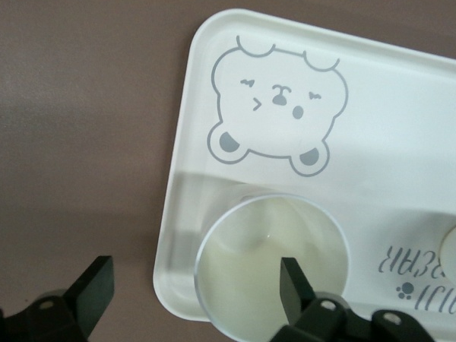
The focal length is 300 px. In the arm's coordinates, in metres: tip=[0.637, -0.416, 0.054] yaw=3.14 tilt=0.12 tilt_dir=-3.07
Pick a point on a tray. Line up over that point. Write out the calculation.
Tray: at (331, 118)
Going straight down, the gripper lands at: (196, 274)
Gap right in the image: about 0.106 m
Gap up in the image: about 0.088 m
Image right, in the arm's axes = (cos(yaw), sin(yaw)) = (cos(3.14), sin(3.14)) = (-1.000, 0.002)
Image up, in the arm's axes = (-sin(yaw), cos(yaw)) = (-0.002, -1.000)
Move = gap right * image right + gap up * image up = 0.106 * (-1.000, 0.002) + 0.088 * (-0.002, -1.000) = (-0.106, -0.088) m
New position = tip + move = (0.637, -0.416) + (-0.106, -0.088) = (0.531, -0.504) m
Distance to move = sqrt((-0.106)^2 + (-0.088)^2) = 0.138 m
Lined up already (within 0.02 m)? 0.138 >= 0.02, so no
